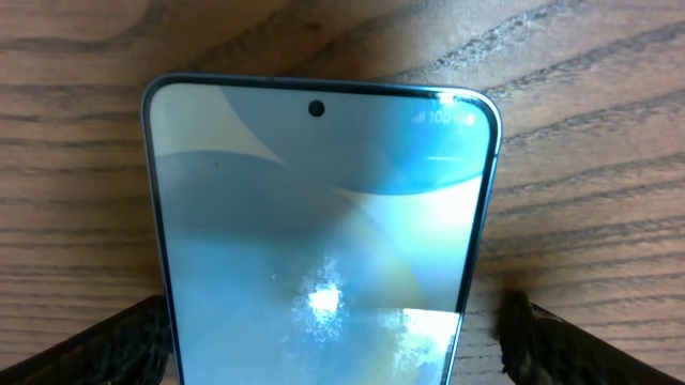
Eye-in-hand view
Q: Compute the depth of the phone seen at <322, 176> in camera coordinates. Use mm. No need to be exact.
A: 79
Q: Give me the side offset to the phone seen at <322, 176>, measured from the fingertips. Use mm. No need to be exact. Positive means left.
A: 4
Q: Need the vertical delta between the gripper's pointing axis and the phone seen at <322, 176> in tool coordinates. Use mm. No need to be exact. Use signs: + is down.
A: -41
